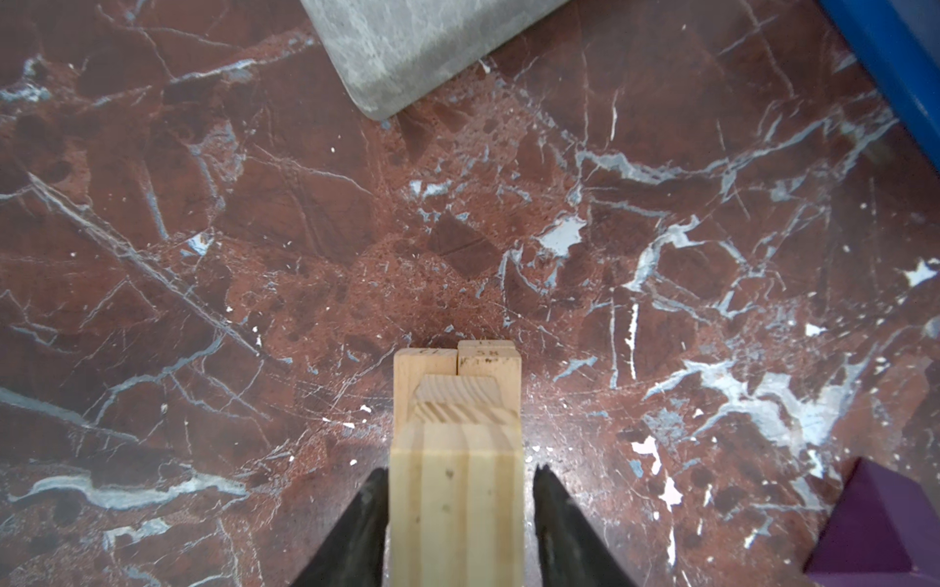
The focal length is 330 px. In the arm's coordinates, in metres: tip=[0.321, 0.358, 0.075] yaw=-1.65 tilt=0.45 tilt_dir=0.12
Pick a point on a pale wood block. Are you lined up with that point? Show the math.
Pale wood block: at (455, 467)
Spot straight below the gripper: (453, 484)
Gap right in the image: about 0.003 m
Gap up in the image: about 0.016 m
Image right, in the arm's axes = (cos(yaw), sin(yaw)) = (cos(-1.65), sin(-1.65)) = (-0.079, -0.997)
Image up, in the arm's axes = (-sin(yaw), cos(yaw)) = (0.997, -0.079)
Move = gap right * image right + gap up * image up = 0.003 * (-0.079, -0.997) + 0.016 * (0.997, -0.079) = (0.016, -0.004) m
Target = tip + move = (0.321, 0.358) + (0.016, -0.004) = (0.337, 0.354) m
Length of the move = sqrt(0.016^2 + (-0.004)^2) = 0.016 m
Lined up (within 0.02 m)? 0.016 < 0.02, so yes
